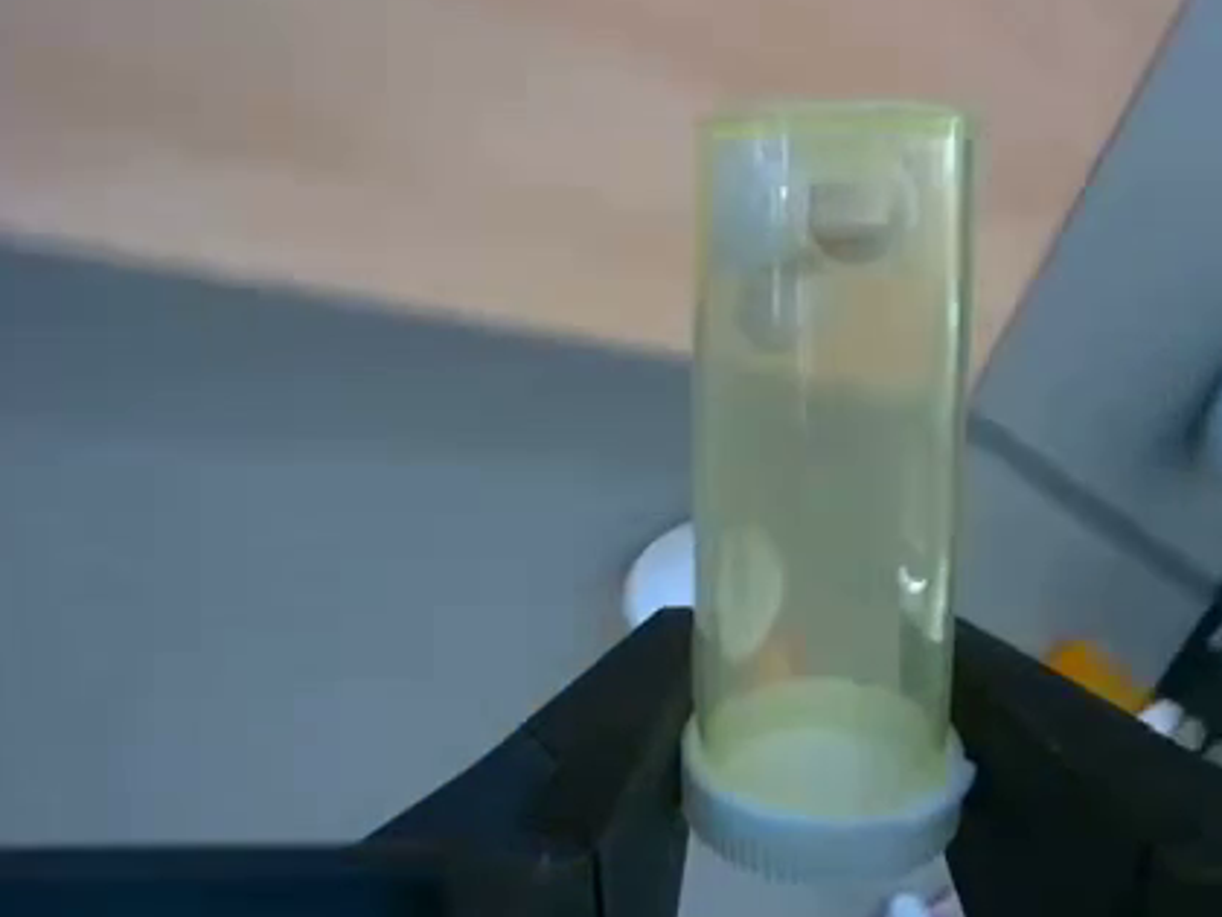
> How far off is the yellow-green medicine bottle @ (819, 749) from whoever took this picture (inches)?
Somewhere near 3.1 inches.
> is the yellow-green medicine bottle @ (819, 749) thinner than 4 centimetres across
yep
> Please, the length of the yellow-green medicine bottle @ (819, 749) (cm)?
I'd guess 6.0 centimetres.
